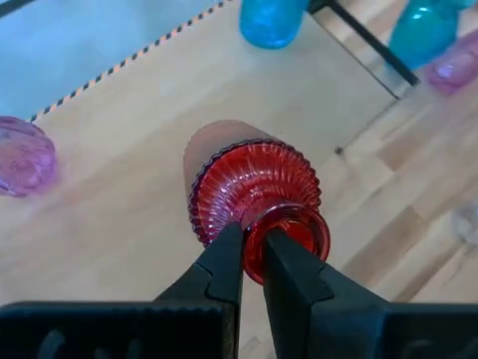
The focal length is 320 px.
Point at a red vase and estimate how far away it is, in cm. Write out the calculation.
Location: (255, 189)
Edge pixels: (190, 213), (317, 186)
Size in the image = √((317 − 190)² + (213 − 186)²) = 130 px
Real size ≈ 5.1 cm
Distance = focal length × real size ÷ size in the image = 320 × 5.1 ÷ 130 = 12.6 cm
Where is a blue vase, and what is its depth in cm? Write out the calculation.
Location: (270, 16)
Edge pixels: (240, 24), (300, 24)
Size in the image = 300 − 240 = 60 px
Real size ≈ 5.9 cm
Distance = focal length × real size ÷ size in the image = 320 × 5.9 ÷ 60 = 31.5 cm
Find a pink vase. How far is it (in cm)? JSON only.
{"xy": [456, 68], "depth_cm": 47.7}
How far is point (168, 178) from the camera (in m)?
0.290
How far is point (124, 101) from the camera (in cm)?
30.9
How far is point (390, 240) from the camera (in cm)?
43.6
